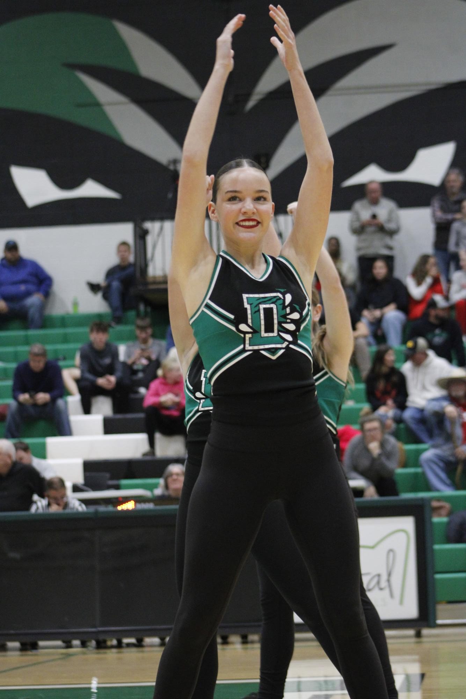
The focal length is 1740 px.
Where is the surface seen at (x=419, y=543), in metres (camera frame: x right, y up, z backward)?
(1.28, -1.33, -11.94)

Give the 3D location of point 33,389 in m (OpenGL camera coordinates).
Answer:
(-2.13, -0.43, -18.63)

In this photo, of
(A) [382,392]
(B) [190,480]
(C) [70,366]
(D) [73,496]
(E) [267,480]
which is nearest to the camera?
(E) [267,480]

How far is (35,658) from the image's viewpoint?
11024 millimetres

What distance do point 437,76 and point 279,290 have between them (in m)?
20.4

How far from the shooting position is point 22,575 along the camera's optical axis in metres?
11.9

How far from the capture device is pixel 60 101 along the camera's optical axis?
25.3m

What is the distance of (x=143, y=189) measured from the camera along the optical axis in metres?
25.3

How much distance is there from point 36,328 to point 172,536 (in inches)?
452

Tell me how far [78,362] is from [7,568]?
804cm

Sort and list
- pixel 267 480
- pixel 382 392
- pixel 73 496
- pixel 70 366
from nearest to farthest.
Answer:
pixel 267 480 → pixel 73 496 → pixel 382 392 → pixel 70 366

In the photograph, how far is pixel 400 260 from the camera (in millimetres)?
24296

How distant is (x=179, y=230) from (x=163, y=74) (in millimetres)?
20833

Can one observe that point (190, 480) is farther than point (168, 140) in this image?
No

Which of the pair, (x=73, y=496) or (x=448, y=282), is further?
(x=448, y=282)

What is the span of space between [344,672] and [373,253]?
17909mm

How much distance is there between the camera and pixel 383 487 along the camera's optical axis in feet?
49.3

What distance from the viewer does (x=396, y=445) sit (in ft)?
51.0

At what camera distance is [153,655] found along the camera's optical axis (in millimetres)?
10914

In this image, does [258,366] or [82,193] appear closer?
[258,366]

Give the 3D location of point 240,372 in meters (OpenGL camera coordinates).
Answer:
(0.02, -0.06, -4.57)

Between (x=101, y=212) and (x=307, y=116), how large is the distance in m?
20.6

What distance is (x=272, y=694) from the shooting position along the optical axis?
6.25 m
